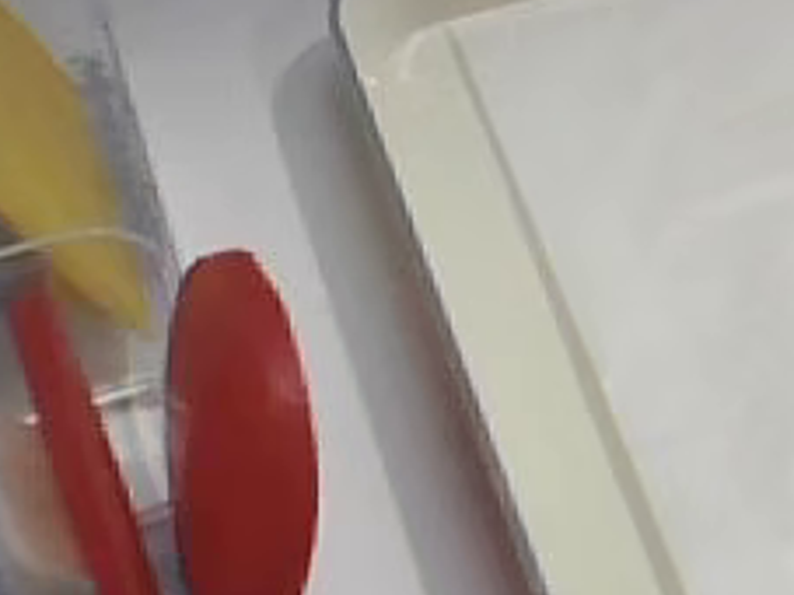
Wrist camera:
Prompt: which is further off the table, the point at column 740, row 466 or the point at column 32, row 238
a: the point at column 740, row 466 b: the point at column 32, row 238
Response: b: the point at column 32, row 238

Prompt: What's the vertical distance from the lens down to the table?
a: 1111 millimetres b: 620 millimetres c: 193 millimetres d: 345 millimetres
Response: d: 345 millimetres

